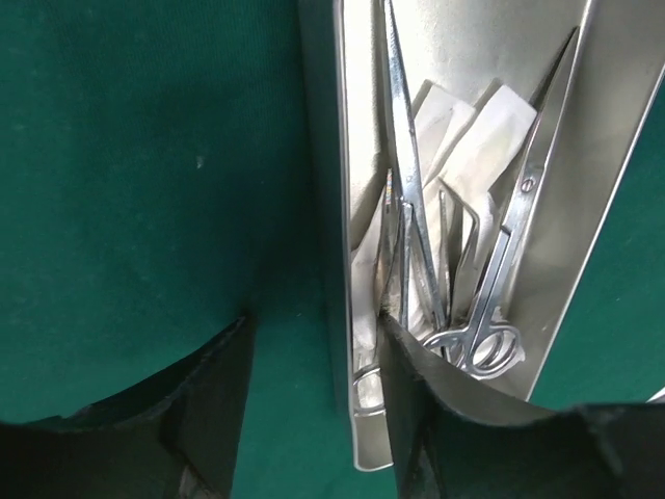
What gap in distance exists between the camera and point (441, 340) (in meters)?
0.162

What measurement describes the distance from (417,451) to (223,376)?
0.169 ft

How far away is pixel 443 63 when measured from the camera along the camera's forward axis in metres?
0.111

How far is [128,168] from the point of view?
4.05 inches

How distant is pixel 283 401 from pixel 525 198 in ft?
0.431

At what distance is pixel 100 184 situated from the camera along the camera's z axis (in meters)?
0.103

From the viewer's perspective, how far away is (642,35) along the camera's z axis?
0.373 ft

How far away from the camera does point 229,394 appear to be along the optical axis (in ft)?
0.362

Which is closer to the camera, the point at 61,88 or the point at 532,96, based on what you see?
the point at 61,88

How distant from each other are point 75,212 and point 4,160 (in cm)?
1.8

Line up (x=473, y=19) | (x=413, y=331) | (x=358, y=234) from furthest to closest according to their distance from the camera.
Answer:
(x=413, y=331) > (x=358, y=234) > (x=473, y=19)

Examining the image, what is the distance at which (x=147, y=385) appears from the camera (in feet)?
0.281

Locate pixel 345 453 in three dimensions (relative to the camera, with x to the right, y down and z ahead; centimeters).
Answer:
(0.3, 11.3, 22.7)

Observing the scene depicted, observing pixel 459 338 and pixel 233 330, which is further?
pixel 459 338

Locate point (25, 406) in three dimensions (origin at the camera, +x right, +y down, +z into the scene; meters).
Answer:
(-0.109, 0.054, 0.139)

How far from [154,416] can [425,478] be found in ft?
0.172

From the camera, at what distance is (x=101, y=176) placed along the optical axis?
10.2cm

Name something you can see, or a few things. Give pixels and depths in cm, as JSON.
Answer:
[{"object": "cloth", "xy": [126, 156], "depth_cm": 10.1}]
